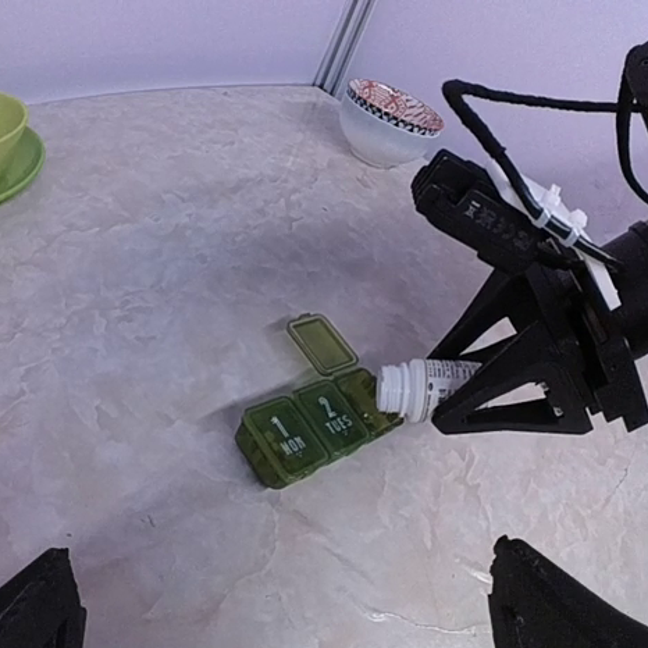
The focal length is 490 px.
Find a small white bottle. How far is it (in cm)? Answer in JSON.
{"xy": [413, 388], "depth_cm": 23.9}
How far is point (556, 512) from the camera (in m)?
0.273
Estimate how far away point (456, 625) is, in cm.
20.5
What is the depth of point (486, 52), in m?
0.562
